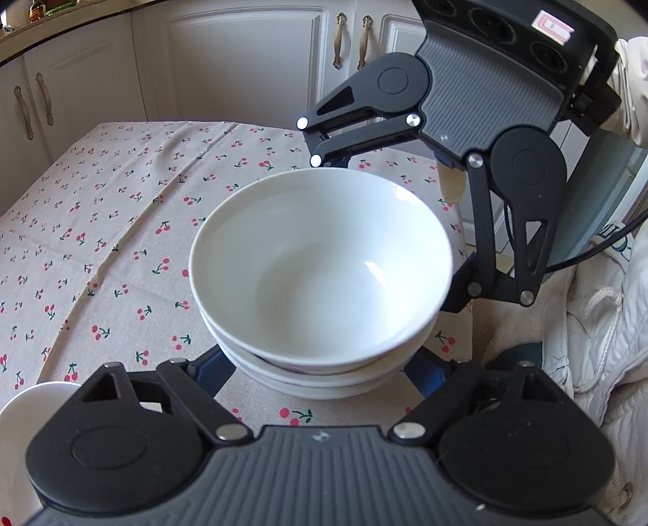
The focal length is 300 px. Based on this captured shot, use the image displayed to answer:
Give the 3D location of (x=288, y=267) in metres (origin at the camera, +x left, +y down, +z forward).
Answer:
(0.018, -0.002, 0.161)

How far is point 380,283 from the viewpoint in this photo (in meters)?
0.16

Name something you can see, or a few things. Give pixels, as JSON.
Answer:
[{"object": "white plate", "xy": [33, 399]}]

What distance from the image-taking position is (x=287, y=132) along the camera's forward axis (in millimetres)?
364

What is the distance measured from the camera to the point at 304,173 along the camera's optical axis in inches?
6.02

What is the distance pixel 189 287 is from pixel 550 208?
234 millimetres

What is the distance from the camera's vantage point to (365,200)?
6.08 inches

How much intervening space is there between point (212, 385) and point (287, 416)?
7.2cm

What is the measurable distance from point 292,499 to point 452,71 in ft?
0.60

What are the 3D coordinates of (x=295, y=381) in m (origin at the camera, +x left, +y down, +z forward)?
(0.009, 0.036, 0.095)

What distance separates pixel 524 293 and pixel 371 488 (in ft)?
0.41

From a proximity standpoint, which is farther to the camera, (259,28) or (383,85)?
(259,28)

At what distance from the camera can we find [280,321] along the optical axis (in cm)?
14.6

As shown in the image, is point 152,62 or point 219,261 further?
point 152,62

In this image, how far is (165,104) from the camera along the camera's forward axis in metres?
0.74

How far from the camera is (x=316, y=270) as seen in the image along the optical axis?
164 mm

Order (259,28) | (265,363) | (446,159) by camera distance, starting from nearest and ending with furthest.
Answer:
(265,363) → (446,159) → (259,28)

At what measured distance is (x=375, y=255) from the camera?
0.16 m
